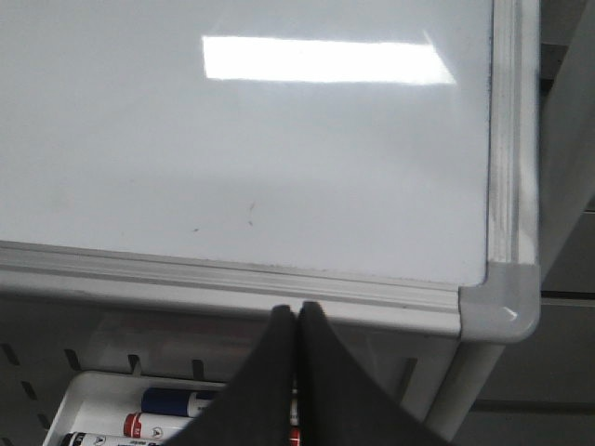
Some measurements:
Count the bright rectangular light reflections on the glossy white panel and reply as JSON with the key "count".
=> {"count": 1}
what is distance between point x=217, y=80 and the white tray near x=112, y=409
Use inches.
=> 8.7 in
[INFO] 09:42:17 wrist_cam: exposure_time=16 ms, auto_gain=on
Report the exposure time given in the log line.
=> 16 ms
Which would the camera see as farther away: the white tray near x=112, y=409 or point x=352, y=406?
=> the white tray near x=112, y=409
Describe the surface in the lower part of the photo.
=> It is a grey surface with a row of dark slots at the left.
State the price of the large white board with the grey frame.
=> I can't tell its price from a photo.
